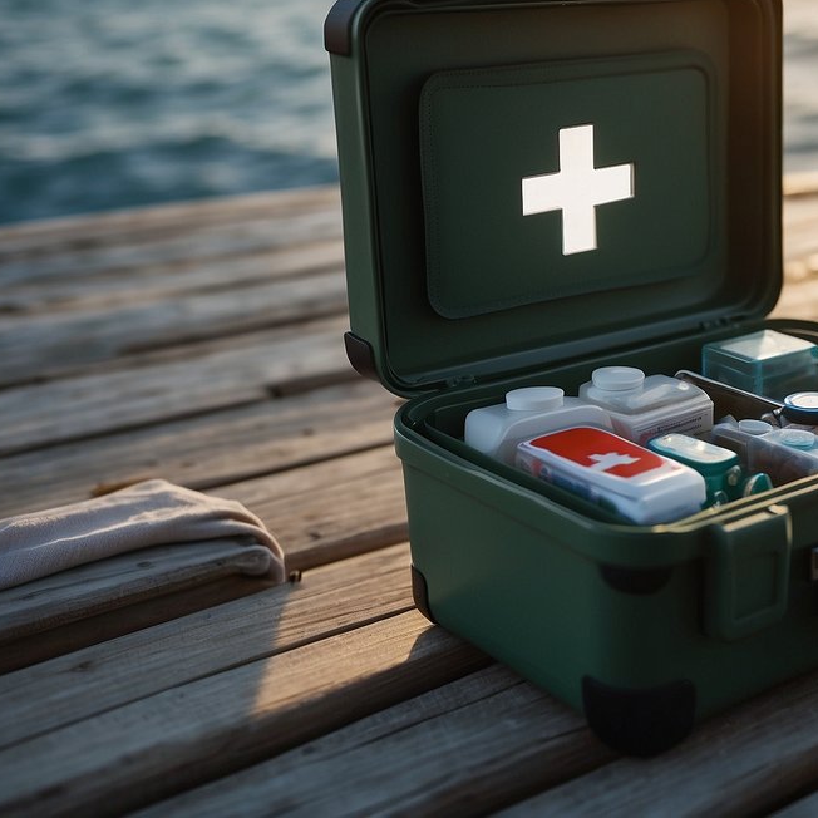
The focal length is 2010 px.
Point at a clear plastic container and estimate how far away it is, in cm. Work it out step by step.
Position in the image: (615, 474)
Edges: (520, 444), (704, 503)
Size in pixels = √((704 − 520)² + (503 − 444)²) = 193 px
True size ≈ 10.0 cm
Distance from the camera = focal length × true size ÷ size in pixels = 2010 × 10.0 ÷ 193 = 104.1 cm
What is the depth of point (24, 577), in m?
1.134
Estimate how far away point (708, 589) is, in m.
0.996
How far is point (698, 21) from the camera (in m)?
1.267
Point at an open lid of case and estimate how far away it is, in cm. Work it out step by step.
Position in the image: (553, 162)
Edges: (348, 245), (782, 72)
Size in pixels = √((782 − 348)² + (245 − 72)²) = 467 px
True size ≈ 28.1 cm
Distance from the camera = focal length × true size ÷ size in pixels = 2010 × 28.1 ÷ 467 = 120.9 cm
